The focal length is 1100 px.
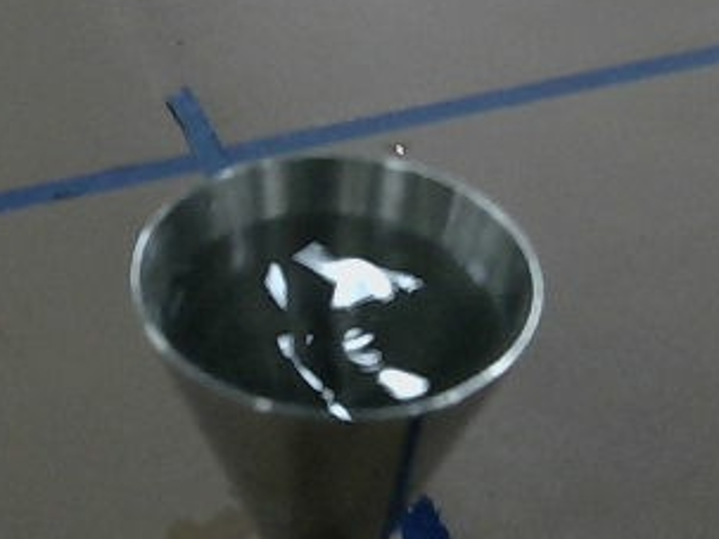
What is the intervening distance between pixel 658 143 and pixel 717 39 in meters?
0.076

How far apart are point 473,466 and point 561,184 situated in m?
0.115

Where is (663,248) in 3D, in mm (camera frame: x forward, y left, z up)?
(322, -86, 6)

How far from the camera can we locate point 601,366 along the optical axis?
285 millimetres

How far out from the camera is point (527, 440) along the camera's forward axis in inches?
10.44

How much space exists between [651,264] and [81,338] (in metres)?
0.158

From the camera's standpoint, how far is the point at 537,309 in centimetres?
13.5

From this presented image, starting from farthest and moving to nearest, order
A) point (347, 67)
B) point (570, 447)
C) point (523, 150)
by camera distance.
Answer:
point (347, 67)
point (523, 150)
point (570, 447)

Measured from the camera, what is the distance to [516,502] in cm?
25.2

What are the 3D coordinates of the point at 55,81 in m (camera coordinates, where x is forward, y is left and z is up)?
(0.371, 0.103, 0.064)

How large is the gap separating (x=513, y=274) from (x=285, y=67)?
258 mm

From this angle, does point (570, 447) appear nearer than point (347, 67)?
Yes

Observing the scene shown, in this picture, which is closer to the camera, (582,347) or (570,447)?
(570,447)

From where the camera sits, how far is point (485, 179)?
0.342 m

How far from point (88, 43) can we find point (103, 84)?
0.028 meters

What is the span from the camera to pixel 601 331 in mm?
295

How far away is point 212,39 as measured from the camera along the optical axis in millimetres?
397

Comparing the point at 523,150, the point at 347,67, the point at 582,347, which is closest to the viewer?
the point at 582,347

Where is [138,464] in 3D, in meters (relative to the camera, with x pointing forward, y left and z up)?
(0.253, 0.051, -0.045)

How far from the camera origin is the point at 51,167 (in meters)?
0.336

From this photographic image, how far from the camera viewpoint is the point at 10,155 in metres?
0.339

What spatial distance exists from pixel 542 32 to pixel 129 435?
0.759 ft
